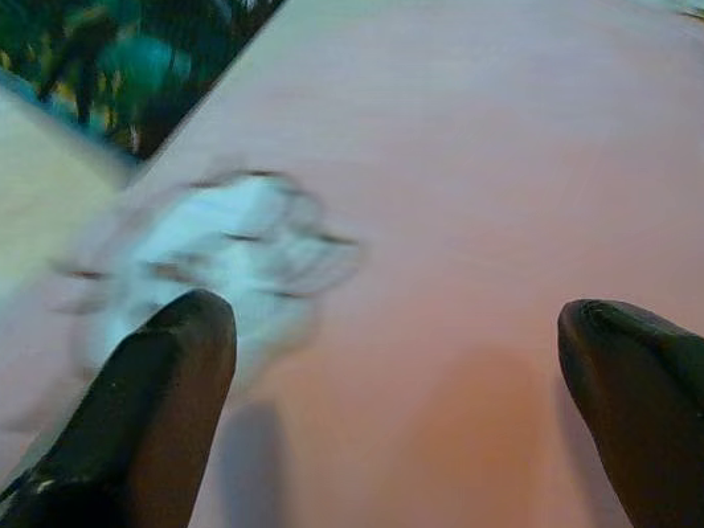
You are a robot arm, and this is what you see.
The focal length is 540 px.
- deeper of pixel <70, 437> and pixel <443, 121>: pixel <443, 121>
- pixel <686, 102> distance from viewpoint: 7.4 inches
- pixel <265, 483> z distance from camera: 4.5 inches
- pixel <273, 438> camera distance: 4.7 inches
